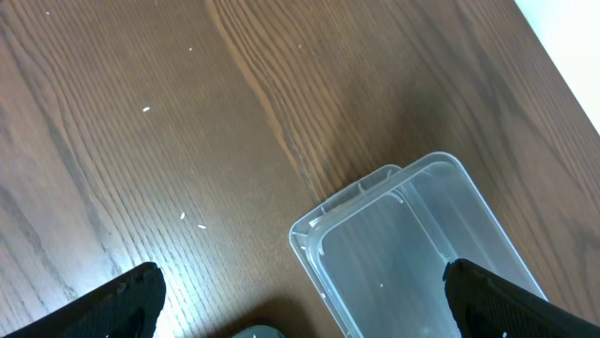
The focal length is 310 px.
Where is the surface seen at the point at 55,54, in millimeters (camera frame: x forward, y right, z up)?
(300, -246, 115)

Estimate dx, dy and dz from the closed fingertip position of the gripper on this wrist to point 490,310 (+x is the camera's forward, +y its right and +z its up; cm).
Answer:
(-2.3, 4.6, 0.0)

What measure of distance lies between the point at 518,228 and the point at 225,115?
35.1 centimetres

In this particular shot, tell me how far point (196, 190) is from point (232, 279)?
94 mm

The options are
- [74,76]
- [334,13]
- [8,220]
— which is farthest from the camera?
[334,13]

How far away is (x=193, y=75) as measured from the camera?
31.6 centimetres

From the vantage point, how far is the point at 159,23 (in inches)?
12.57

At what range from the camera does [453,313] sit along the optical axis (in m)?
0.091

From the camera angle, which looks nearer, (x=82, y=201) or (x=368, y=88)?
(x=82, y=201)

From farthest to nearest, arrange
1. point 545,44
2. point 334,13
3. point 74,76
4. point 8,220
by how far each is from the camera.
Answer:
point 545,44
point 334,13
point 74,76
point 8,220

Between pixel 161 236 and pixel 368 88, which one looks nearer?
pixel 161 236

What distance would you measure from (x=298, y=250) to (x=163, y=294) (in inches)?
8.42

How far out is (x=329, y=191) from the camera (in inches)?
12.53

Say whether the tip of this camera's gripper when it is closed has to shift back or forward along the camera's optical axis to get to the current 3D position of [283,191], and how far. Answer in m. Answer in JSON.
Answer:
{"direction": "forward", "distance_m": 0.216}

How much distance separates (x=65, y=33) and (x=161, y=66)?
10.0 cm

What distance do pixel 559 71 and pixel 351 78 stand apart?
10.88 inches

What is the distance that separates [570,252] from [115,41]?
0.553 metres

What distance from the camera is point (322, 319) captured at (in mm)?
298

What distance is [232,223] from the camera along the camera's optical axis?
30.0 centimetres

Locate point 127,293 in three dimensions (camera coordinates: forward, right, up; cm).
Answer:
(7.7, -4.5, -3.1)

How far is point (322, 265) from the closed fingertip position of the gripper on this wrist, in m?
0.218

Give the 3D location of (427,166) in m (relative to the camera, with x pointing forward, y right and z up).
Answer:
(0.221, 0.091, 0.002)

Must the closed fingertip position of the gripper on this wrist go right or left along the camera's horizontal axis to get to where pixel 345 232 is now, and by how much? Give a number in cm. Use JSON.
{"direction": "right", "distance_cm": 4.5}

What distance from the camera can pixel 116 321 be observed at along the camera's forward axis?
7.4 cm

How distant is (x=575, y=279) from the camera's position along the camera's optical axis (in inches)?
13.58

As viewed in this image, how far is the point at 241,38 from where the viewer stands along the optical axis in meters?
0.329

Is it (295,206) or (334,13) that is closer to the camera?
(295,206)
